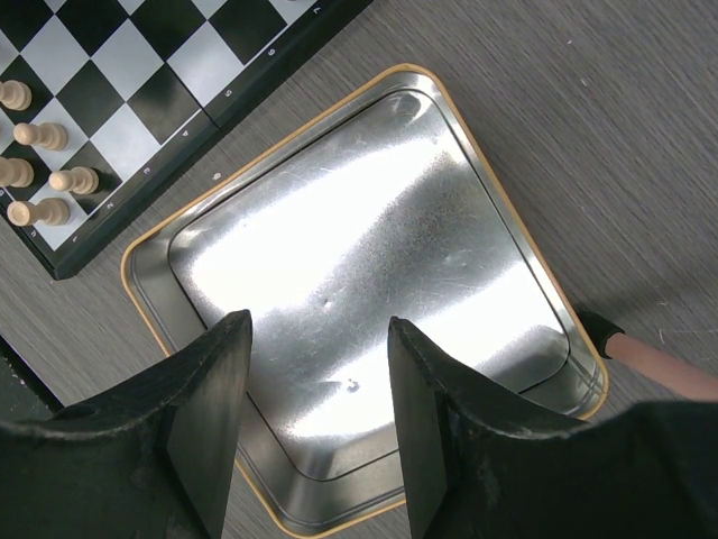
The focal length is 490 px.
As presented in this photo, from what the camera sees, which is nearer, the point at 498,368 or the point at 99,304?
the point at 498,368

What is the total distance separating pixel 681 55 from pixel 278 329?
0.258m

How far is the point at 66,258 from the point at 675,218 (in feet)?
1.137

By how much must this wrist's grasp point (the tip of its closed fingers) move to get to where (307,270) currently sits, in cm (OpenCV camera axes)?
(-1.7, -1.7, 13.5)

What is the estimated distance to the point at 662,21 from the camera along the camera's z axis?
25.2cm

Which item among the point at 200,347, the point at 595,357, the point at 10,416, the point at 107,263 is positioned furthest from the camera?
the point at 10,416

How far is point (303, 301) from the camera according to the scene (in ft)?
0.943

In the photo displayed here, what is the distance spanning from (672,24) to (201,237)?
0.274 m

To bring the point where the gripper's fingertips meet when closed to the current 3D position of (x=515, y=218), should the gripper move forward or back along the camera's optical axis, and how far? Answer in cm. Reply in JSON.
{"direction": "forward", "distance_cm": 7.4}

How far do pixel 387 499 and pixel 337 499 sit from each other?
41 mm

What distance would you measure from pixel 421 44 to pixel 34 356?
317 mm

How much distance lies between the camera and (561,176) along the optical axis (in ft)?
0.878

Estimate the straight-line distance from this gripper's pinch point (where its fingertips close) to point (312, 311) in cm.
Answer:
14.0

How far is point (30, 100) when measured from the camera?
10.58 inches

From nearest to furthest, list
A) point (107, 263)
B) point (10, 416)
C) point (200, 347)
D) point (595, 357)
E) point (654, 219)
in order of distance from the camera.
point (200, 347), point (595, 357), point (654, 219), point (107, 263), point (10, 416)

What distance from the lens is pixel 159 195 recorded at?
11.35 inches

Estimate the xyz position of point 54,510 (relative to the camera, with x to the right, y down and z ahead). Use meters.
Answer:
(-0.031, 0.025, 0.047)

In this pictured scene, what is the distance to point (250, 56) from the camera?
0.256m

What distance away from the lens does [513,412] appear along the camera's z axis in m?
0.076

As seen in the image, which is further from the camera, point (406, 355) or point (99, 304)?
point (99, 304)

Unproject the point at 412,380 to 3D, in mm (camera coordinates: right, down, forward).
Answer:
(11, 24, 105)

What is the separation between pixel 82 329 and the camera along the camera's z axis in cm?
30.9

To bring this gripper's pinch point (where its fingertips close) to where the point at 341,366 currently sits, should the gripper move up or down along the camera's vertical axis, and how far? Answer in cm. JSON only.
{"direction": "down", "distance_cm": 4.1}

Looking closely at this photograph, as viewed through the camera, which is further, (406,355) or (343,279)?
(343,279)

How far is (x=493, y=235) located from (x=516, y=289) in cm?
3.3

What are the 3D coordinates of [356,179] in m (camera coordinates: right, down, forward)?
(-0.002, -0.051, 0.274)

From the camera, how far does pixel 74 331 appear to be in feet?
1.014
